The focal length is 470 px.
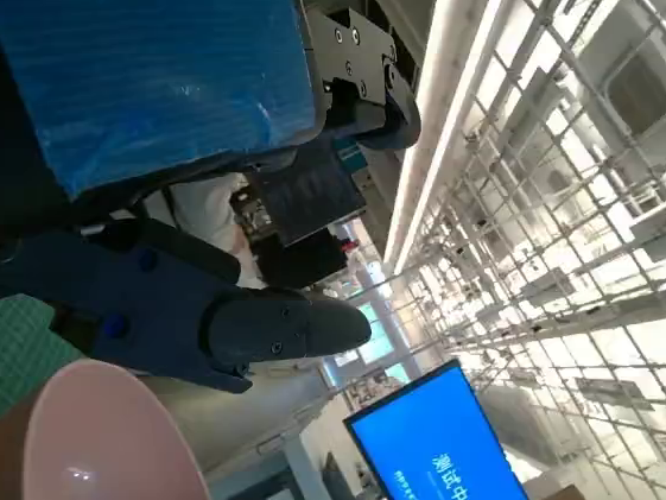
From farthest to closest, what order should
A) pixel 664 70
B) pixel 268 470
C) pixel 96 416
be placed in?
1. pixel 664 70
2. pixel 268 470
3. pixel 96 416

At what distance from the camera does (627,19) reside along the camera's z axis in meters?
2.444

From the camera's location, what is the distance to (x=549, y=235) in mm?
4093

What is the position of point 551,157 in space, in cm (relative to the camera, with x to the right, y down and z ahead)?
(167.3, -70.8, 359.7)

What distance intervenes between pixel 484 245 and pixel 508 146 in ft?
4.501

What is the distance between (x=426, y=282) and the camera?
5493mm

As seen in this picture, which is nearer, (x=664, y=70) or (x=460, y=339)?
(x=664, y=70)

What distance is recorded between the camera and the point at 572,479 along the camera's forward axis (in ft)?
14.859

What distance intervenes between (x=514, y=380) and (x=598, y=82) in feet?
11.966

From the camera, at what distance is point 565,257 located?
3.997m

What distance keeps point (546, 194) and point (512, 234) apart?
0.818 m

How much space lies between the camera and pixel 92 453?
321 mm

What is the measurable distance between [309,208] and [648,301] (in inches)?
109.99

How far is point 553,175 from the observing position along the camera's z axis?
3662 mm

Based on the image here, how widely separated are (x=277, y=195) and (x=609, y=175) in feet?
8.111

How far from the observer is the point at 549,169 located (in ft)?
12.110

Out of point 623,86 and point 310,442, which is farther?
point 623,86

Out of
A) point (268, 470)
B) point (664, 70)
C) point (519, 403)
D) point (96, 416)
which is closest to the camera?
point (96, 416)

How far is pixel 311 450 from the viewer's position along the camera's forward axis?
1.061 m

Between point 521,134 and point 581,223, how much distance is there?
857 millimetres

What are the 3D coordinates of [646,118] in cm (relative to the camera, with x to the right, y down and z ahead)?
(172.8, -72.6, 259.3)

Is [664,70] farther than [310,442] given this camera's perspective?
Yes

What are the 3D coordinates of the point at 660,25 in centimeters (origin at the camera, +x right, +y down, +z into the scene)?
(154.8, -106.0, 224.0)
